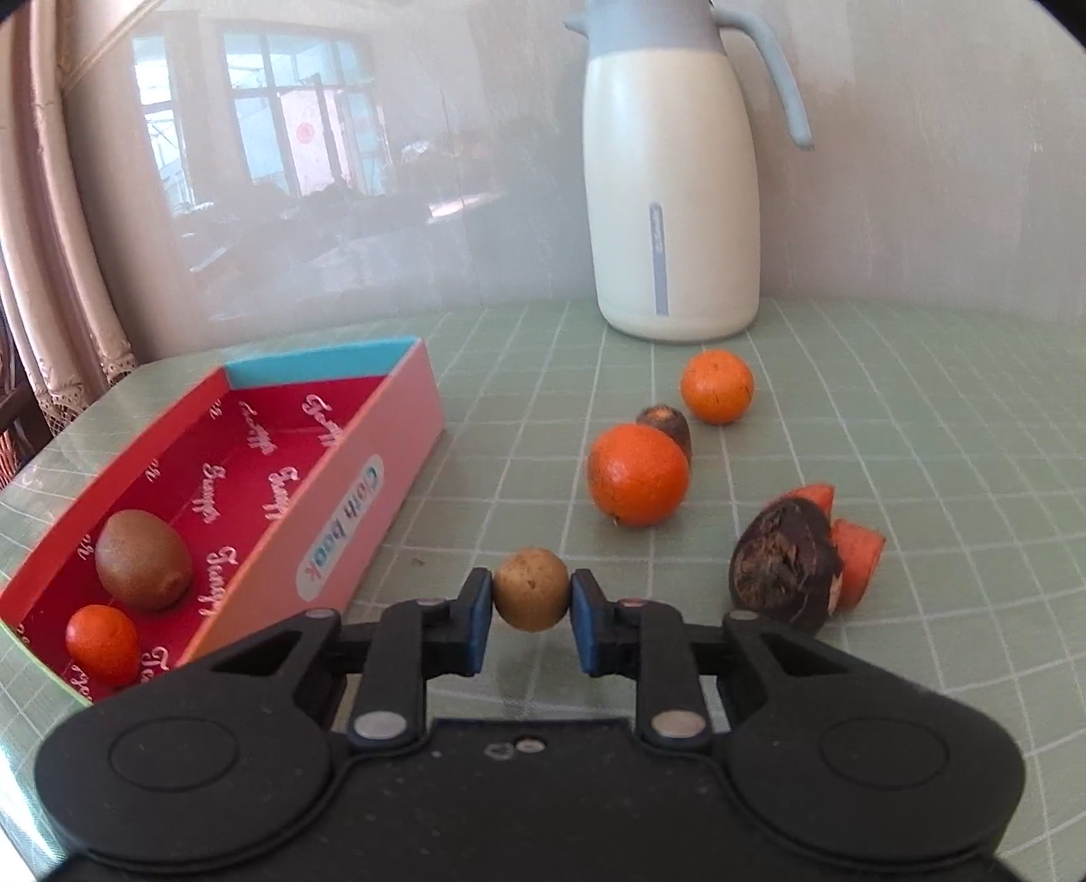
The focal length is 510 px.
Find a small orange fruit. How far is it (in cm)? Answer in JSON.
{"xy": [639, 473], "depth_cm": 18.8}
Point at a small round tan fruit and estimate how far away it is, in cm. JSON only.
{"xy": [529, 580], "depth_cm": 12.4}
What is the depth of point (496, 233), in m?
0.454
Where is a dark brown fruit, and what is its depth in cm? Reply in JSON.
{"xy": [786, 568], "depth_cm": 13.6}
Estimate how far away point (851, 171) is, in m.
0.329
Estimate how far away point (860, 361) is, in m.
0.293
